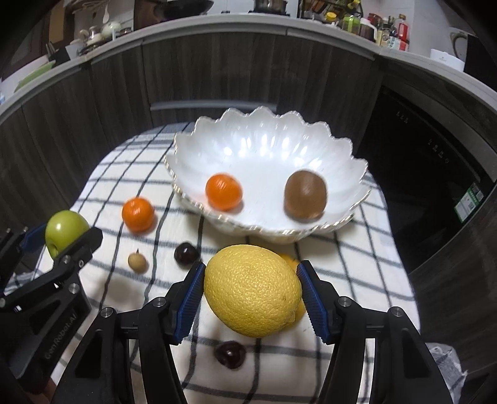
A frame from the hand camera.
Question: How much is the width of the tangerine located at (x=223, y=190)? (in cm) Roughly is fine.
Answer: Somewhere near 4 cm.

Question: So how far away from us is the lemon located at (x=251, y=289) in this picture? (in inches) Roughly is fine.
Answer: It's 3 in away.

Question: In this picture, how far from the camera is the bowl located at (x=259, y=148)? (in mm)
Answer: 346 mm, roughly.

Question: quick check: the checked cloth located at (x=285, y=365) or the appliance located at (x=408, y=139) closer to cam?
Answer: Closer: the checked cloth

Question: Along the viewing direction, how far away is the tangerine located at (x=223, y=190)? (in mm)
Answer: About 226 mm.

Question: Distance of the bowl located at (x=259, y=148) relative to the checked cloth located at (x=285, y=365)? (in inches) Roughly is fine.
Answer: Around 13 in.

